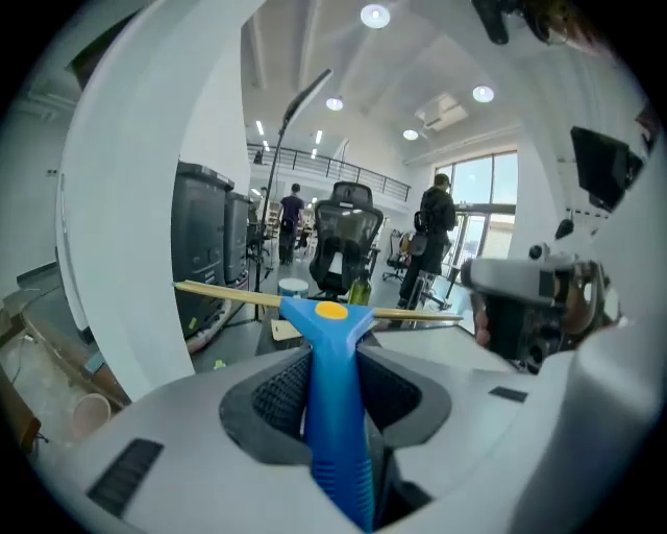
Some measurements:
Depth estimate for the spot at pixel (274, 283), please. Round it. 7 feet
Order the spot at pixel (277, 278) and the spot at pixel (256, 282) by distance to the camera: which is closest? the spot at pixel (256, 282)
When you look at this photo, can you tell me which of the two, the spot at pixel (431, 342) or the spot at pixel (356, 134), is positioned farther away from the camera that took it? the spot at pixel (356, 134)
is the spot at pixel (403, 156) further away than 31 feet from cam nope
Straight-line distance, the spot at pixel (403, 156) to the spot at pixel (473, 274)? Round it. 24 feet
Kindly provide the distance between the spot at pixel (277, 278) and the spot at pixel (356, 134). Round it. 20 feet
